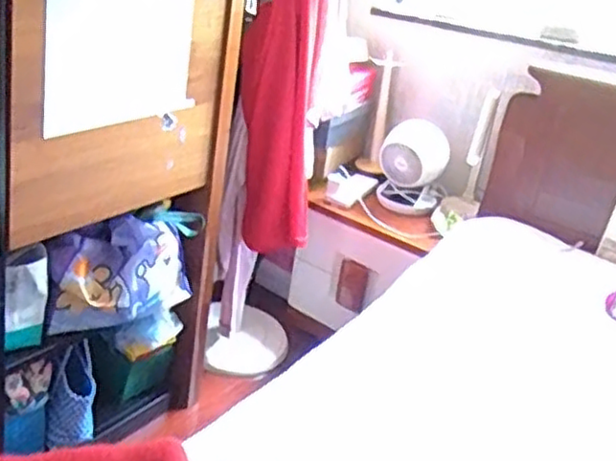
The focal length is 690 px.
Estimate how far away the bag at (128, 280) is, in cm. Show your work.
Edge pixels: (49, 290), (191, 290)
True size ≈ 36.2 cm
Apparent size = 191 − 49 = 142 px
Depth = focal length × true size / apparent size = 690 × 36.2 / 142 = 175.9 cm
